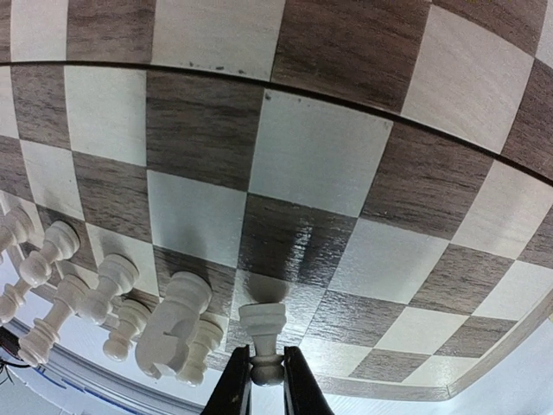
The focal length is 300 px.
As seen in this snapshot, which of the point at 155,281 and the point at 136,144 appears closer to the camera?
the point at 136,144

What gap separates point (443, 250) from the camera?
7.9 centimetres

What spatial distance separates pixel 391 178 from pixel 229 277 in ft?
0.203

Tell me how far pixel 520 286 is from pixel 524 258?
0.051ft

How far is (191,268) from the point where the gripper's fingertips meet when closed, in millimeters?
42

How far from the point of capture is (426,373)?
11.9cm

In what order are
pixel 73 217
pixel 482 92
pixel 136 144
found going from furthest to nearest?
pixel 73 217
pixel 136 144
pixel 482 92

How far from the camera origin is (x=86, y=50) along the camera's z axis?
0.209 ft

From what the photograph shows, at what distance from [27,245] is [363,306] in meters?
0.163

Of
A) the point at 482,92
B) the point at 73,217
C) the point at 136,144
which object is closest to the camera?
the point at 482,92

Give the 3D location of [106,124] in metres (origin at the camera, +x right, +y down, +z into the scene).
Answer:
(-0.047, -0.024, 0.075)

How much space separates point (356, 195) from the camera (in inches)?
2.95

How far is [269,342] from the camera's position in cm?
8.9

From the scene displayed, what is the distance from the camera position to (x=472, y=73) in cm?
5.3

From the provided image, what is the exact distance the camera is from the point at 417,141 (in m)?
0.064

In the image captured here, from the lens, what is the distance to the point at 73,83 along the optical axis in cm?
6.9

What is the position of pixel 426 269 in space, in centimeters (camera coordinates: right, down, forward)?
(4.9, 1.9, 8.4)

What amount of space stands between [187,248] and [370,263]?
59 millimetres

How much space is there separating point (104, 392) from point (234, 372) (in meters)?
0.340

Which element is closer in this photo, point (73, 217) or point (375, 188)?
point (375, 188)

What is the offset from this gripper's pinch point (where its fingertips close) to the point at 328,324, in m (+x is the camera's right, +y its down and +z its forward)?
(0.023, -0.008, 0.012)

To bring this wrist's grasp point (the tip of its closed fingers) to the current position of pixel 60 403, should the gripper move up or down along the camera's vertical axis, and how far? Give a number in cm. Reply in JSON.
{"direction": "down", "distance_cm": 43.5}

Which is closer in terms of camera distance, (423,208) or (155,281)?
(423,208)

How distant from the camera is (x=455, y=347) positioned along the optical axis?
10.5 cm

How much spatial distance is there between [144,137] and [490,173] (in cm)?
9.5

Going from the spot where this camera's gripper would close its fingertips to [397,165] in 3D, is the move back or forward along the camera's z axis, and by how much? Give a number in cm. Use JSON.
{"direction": "back", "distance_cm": 2.5}

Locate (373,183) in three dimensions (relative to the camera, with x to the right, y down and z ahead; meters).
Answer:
(0.026, -0.006, 0.072)
